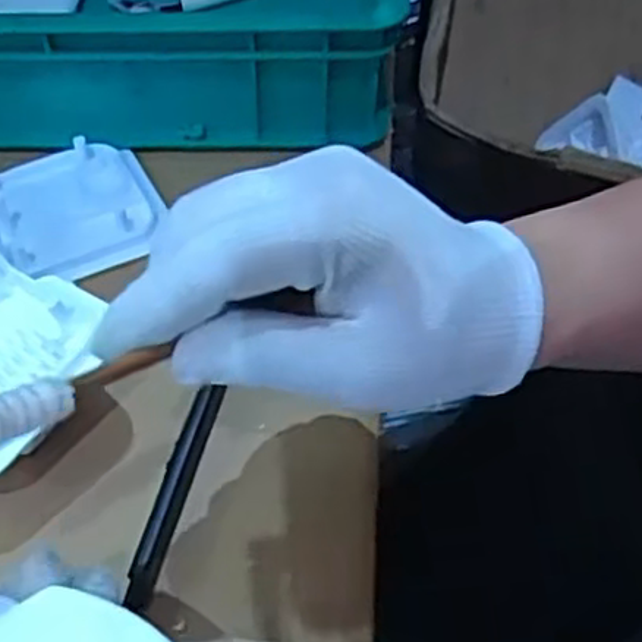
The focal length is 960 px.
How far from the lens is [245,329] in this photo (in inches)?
10.81

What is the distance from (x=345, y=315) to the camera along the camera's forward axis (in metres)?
0.28

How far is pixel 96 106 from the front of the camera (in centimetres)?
48.2

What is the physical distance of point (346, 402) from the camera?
11.06 inches

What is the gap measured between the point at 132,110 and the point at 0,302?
0.14 m

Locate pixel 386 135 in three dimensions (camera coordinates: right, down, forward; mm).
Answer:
(32, -96, 507)

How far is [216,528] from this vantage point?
1.190 ft

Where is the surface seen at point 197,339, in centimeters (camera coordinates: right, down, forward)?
(-3.6, 0.5, 27.3)

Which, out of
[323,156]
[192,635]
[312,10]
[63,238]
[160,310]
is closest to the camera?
[160,310]

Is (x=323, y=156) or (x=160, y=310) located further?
(x=323, y=156)

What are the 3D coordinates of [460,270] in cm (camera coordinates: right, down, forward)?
(4.0, -1.4, 28.2)

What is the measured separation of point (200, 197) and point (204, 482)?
134 mm

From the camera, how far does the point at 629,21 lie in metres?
0.91

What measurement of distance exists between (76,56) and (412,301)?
0.849 ft

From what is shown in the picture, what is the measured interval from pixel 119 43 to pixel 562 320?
9.88 inches

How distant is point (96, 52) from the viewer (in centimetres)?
44.9

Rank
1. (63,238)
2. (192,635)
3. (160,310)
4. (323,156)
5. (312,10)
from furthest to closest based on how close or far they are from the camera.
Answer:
(312,10) → (63,238) → (192,635) → (323,156) → (160,310)

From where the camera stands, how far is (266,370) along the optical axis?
277 millimetres

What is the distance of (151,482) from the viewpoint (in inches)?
14.58

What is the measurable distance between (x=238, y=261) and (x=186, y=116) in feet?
0.80

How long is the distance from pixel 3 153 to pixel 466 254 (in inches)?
11.91

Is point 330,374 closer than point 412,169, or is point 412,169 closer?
point 330,374
